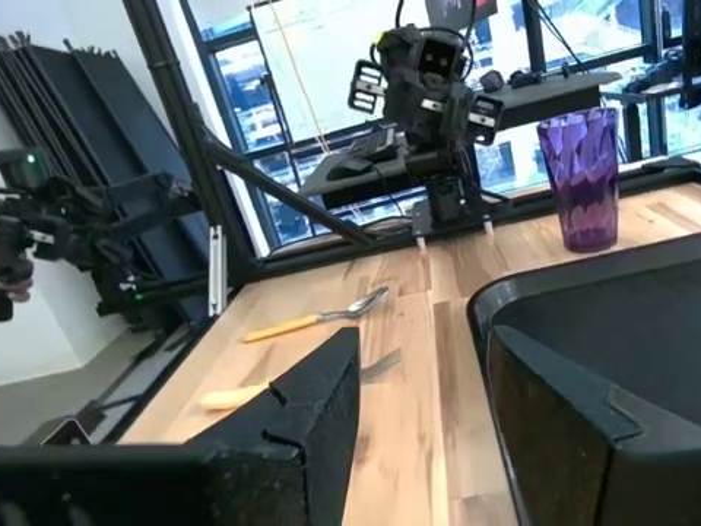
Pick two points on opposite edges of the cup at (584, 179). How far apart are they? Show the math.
Actual span ~ 7.4 cm
Edge pixels: (549, 181), (616, 179)
Span in pixels = sqrt((616 - 549)**2 + (181 - 179)**2) = 67 px
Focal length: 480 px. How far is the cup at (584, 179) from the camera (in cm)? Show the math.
Depth = focal length * actual span / span in pixels = 480 * 7.4 / 67 = 53.0 cm
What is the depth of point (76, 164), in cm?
256.5
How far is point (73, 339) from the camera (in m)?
2.737
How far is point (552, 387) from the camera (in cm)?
7.5
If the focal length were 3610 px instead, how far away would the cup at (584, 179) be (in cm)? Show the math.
Depth = focal length * actual span / span in pixels = 3610 * 7.4 / 67 = 398.7 cm
